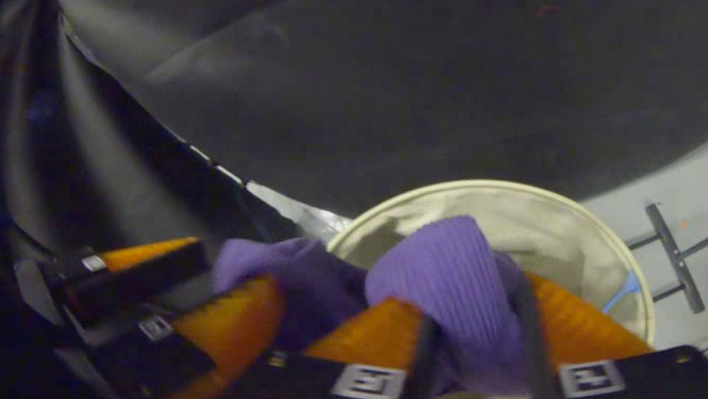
[request] The spot at (356, 208) — depth in inches?
[reply] 27.5 in
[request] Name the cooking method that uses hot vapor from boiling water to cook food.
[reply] Steaming
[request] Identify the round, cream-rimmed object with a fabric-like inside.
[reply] It is a round fabric-lined basket or hamper.
[request] What's the z-distance of the spot at (403, 298) from the camera in inches?
[reply] 5.5 in
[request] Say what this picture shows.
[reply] Orange and black gripper fingers hold purple ribbed fabric near a round cream-colored basket, with dark surfaces around it.
[request] Depth-wise, which is further back, the dark bar near (673, 272) or the garment near (448, 278)?
[reply] the dark bar
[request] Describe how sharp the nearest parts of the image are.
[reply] Somewhat blurry
